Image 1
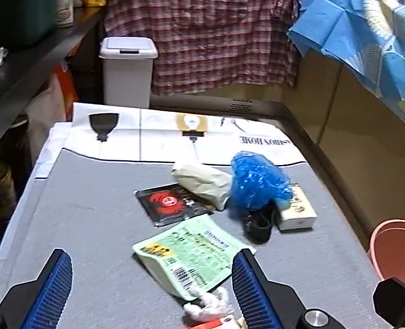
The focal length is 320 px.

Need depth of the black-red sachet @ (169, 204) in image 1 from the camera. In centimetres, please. Around 43.4 cm
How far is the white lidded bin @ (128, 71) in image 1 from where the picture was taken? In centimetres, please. Around 105.1 cm
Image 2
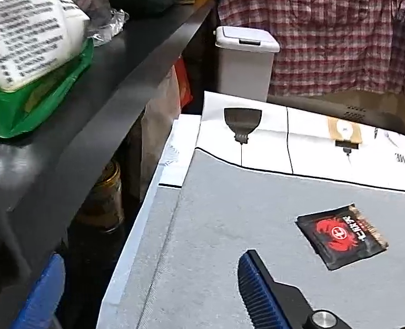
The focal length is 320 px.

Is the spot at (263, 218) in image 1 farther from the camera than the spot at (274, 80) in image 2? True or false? False
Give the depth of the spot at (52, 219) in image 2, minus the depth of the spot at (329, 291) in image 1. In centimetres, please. -21.5 cm
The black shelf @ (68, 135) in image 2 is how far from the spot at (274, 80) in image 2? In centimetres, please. Around 111.1 cm
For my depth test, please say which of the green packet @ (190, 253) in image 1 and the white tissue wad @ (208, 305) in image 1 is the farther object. The green packet
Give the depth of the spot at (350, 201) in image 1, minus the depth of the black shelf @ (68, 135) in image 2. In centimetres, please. 81.6 cm
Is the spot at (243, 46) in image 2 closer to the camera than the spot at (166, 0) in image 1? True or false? True
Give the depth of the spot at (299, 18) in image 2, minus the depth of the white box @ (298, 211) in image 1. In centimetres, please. 61.2 cm
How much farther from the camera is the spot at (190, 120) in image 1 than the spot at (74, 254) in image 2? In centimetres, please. 19.0 cm
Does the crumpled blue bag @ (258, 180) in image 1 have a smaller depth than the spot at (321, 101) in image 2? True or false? True
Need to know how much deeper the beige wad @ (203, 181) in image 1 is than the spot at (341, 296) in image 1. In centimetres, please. Around 10.0 cm
